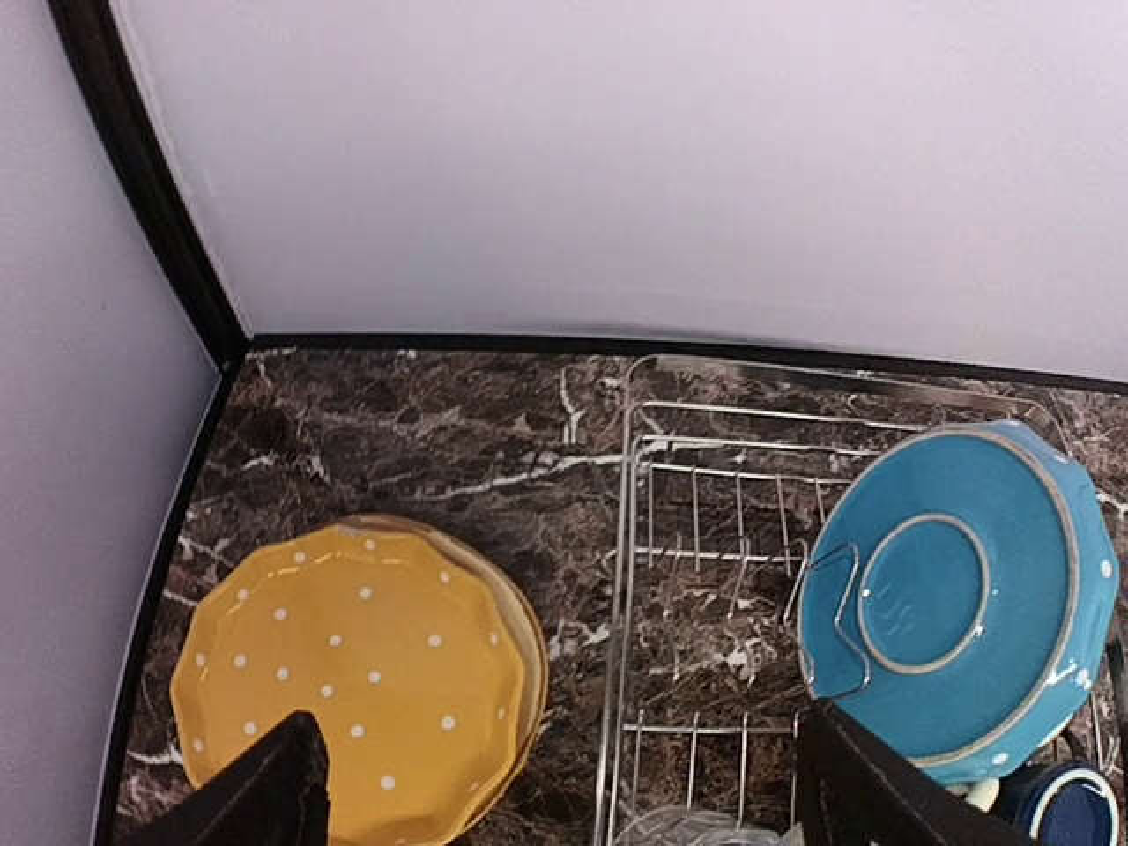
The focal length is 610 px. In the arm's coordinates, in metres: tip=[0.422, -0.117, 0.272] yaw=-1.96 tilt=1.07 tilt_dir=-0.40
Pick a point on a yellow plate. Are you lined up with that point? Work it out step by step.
Yellow plate: at (342, 624)
Where the gripper would land if lowered vertically: (555, 798)
Error right in the picture ≈ -0.120 m
Error up in the picture ≈ 0.090 m
Picture right, in the arm's axes = (cos(yaw), sin(yaw)) = (cos(-1.96), sin(-1.96)) = (-0.379, -0.925)
Picture up, in the arm's axes = (-sin(yaw), cos(yaw)) = (0.925, -0.379)
Move = error right × picture right + error up × picture up = -0.120 × (-0.379, -0.925) + 0.090 × (0.925, -0.379) = (0.129, 0.077) m
Target = tip + move = (0.422, -0.117) + (0.129, 0.077) = (0.551, -0.040) m
Length of the move = √(0.129² + 0.077²) = 0.150 m
Lined up (within 0.02 m)? 0.150 ≥ 0.02, so no
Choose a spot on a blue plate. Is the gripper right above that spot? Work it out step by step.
Blue plate: at (977, 608)
Where the gripper would land if lowered vertically: (555, 798)
Error right in the picture ≈ 0.190 m
Error up in the picture ≈ 0.052 m
Picture right, in the arm's axes = (cos(yaw), sin(yaw)) = (cos(-1.96), sin(-1.96)) = (-0.379, -0.925)
Picture up, in the arm's axes = (-sin(yaw), cos(yaw)) = (0.925, -0.379)
Move = error right × picture right + error up × picture up = 0.190 × (-0.379, -0.925) + 0.052 × (0.925, -0.379) = (-0.024, -0.195) m
Target = tip + move = (0.422, -0.117) + (-0.024, -0.195) = (0.398, -0.312) m
Length of the move = √((-0.024)² + (-0.195)²) = 0.196 m
Lined up (within 0.02 m)? 0.196 ≥ 0.02, so no
